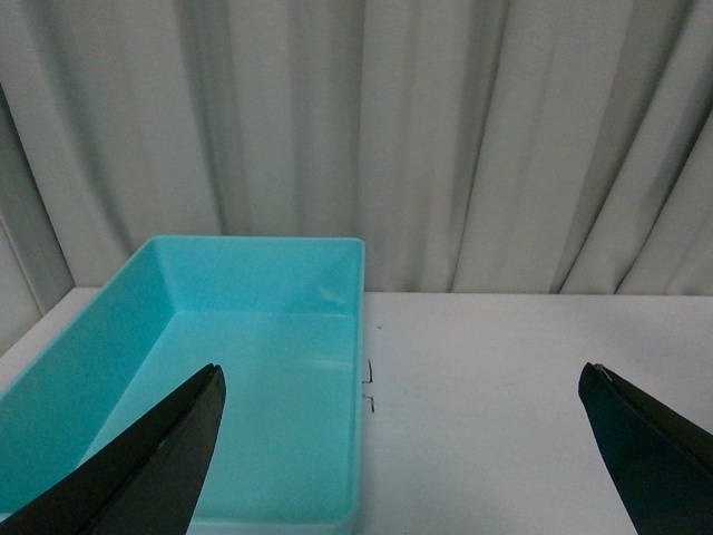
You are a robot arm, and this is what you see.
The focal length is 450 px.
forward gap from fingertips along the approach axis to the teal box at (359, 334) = 23.0 centimeters.
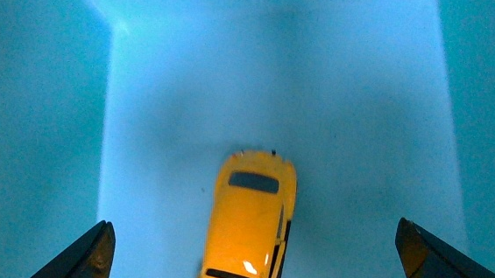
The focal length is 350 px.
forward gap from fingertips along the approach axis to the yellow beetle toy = 4.8 centimeters.
